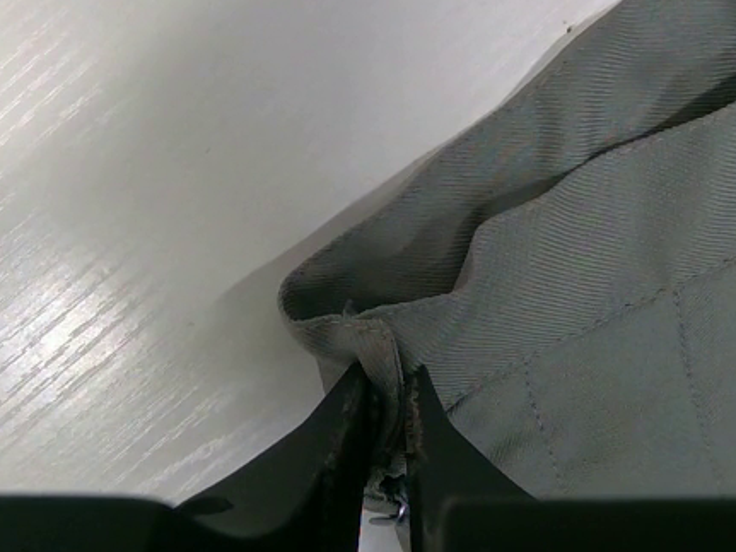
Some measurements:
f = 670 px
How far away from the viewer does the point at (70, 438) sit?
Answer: Its depth is about 15.6 cm.
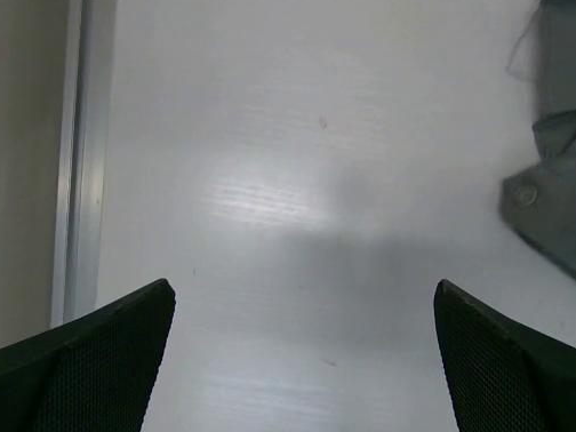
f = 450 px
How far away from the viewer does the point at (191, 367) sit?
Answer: Its depth is about 32.9 cm.
